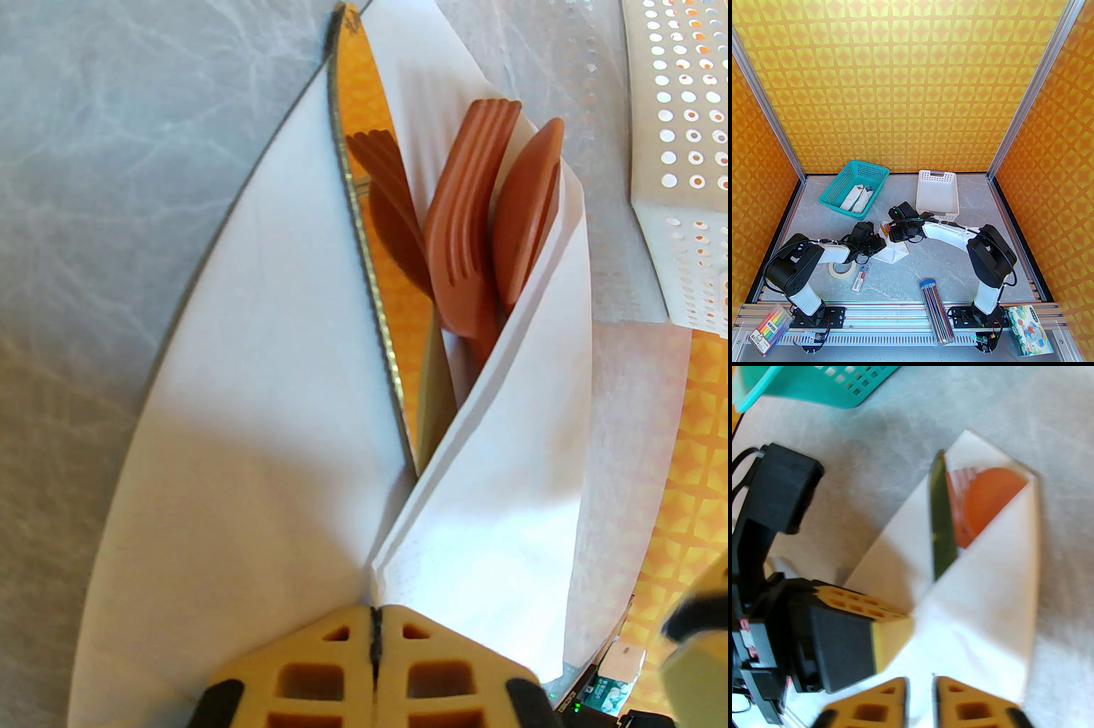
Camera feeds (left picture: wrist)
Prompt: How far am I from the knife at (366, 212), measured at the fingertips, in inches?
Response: 3.0 inches

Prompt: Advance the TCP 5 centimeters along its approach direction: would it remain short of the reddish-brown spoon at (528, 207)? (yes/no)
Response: no

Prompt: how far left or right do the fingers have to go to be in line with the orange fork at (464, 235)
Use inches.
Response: right: 1.0 inches

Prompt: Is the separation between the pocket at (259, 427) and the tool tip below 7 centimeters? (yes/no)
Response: yes

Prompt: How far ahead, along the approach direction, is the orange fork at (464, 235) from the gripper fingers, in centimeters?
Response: 2.7 centimeters

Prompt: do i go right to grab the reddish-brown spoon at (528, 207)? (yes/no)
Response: yes

